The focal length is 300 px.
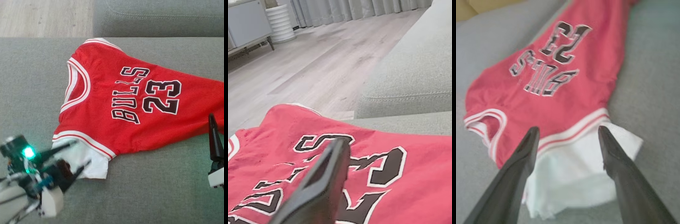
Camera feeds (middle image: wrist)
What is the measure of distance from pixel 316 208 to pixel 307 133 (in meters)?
0.287

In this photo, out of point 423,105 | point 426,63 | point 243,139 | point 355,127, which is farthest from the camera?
point 426,63

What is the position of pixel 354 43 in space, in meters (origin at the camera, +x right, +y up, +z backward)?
(0.132, 0.585, -2.639)

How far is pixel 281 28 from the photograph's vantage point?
11.120 feet

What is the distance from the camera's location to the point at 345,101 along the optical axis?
1.514 m

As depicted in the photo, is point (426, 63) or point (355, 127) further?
point (426, 63)

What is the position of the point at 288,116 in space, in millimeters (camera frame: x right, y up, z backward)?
(-62, -5, -404)

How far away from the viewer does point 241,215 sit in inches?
10.95

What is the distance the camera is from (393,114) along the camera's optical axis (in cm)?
56.5

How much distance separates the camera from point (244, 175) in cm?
34.2

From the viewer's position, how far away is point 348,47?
2.565 m

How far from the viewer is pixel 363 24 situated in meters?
3.337

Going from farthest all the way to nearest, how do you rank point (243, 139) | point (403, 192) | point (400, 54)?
point (400, 54) → point (243, 139) → point (403, 192)

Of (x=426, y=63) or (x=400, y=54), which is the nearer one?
(x=426, y=63)

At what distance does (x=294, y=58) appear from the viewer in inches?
104.55

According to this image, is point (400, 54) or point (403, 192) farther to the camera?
point (400, 54)

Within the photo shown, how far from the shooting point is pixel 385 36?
2574 mm

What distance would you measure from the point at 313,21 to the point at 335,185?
4163mm

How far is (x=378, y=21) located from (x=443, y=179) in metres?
3.232

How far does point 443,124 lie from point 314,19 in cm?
391.7

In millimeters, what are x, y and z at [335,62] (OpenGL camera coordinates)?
(-22, 349, -2213)

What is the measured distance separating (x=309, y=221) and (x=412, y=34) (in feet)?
2.882
